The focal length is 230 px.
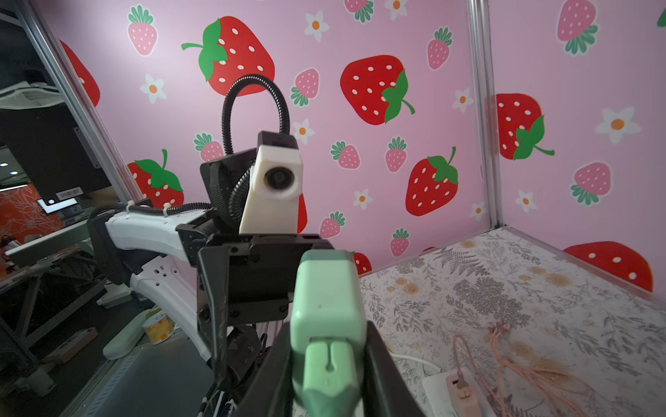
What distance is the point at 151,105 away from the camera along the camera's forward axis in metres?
0.60

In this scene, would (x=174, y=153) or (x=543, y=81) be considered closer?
(x=543, y=81)

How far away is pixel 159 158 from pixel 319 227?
483 mm

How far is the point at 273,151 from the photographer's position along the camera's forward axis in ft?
0.55

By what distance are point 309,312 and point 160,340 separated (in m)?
0.92

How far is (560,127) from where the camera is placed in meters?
0.52

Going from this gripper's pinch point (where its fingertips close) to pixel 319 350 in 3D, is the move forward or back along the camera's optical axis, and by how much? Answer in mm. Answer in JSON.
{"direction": "back", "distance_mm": 25}

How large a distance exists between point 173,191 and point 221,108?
260 millimetres

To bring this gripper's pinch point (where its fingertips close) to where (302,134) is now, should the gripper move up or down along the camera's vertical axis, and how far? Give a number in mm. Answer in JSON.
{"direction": "up", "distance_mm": 231}

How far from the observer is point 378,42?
61.6 cm

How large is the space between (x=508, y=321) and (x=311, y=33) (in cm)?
75.1

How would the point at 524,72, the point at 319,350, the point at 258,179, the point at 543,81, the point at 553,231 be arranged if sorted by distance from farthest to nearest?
1. the point at 553,231
2. the point at 524,72
3. the point at 543,81
4. the point at 258,179
5. the point at 319,350

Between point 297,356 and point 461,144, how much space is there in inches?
31.15

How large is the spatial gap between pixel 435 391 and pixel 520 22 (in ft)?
2.41

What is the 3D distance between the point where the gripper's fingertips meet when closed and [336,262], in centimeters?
2.8

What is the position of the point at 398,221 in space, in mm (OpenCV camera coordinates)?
(224, 54, 758)

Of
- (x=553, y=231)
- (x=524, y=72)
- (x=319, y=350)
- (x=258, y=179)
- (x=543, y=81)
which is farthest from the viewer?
(x=553, y=231)

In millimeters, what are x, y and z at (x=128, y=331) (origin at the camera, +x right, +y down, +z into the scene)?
(-649, 388, 754)

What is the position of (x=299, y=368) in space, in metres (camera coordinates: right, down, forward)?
(-0.009, 0.047, 0.071)

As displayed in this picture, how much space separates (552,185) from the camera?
1.871 feet

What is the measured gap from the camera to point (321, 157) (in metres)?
0.68

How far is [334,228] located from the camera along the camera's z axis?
2.434 ft

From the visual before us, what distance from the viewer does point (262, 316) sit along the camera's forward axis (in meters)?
0.20

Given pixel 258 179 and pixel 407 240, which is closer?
pixel 258 179

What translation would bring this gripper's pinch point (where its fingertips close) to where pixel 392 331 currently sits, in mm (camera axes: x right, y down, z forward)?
(142, 216, 424)

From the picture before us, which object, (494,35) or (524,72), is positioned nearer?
(524,72)

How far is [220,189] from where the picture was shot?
9.83 inches
